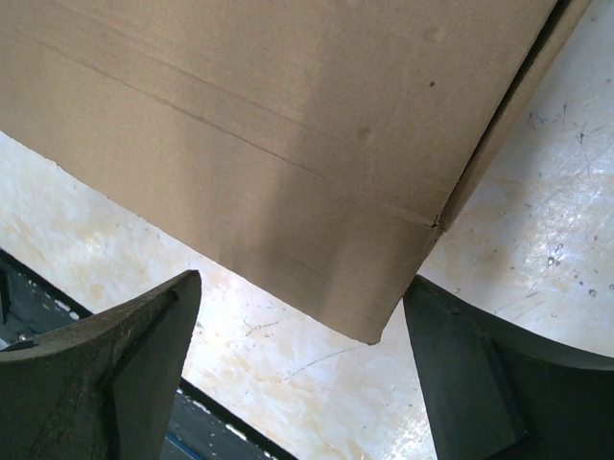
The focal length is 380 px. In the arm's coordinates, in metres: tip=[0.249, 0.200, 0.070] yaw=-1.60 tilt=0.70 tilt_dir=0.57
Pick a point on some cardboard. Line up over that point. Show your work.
Cardboard: at (297, 138)
Going straight down, the gripper lands at: (297, 284)
Error right in the image: about 0.001 m
Error up in the image: about 0.056 m
Image right, in the arm's axes = (cos(yaw), sin(yaw)) = (cos(-1.60), sin(-1.60)) = (-0.029, -1.000)
Image up, in the arm's axes = (-sin(yaw), cos(yaw)) = (1.000, -0.029)
Move = error right * image right + error up * image up = 0.001 * (-0.029, -1.000) + 0.056 * (1.000, -0.029) = (0.056, -0.003) m
Target = tip + move = (0.249, 0.200) + (0.056, -0.003) = (0.305, 0.197) m
Length of the move = sqrt(0.056^2 + (-0.003)^2) = 0.056 m
Lined up before moving (within 0.02 m)? 0.056 >= 0.02, so no
